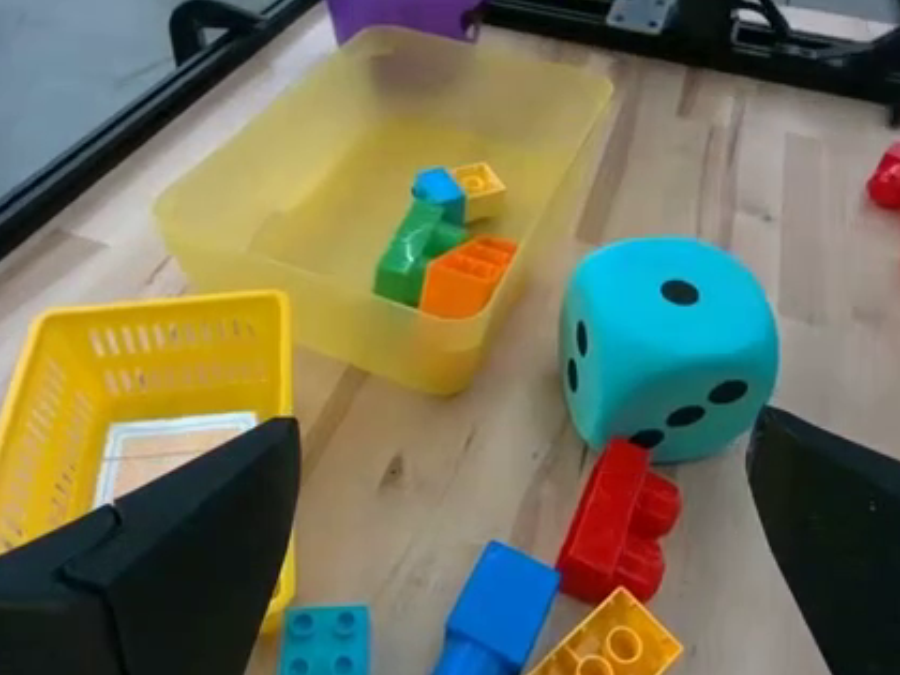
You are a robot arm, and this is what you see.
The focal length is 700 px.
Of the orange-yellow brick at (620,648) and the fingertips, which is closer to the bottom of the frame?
the orange-yellow brick at (620,648)

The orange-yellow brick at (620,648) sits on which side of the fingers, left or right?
right

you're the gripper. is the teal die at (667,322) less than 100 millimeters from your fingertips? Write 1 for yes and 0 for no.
0

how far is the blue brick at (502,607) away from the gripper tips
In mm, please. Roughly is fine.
170

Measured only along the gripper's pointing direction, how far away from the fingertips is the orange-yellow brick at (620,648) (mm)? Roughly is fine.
106

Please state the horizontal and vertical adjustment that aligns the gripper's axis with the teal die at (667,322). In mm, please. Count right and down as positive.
(75, 44)

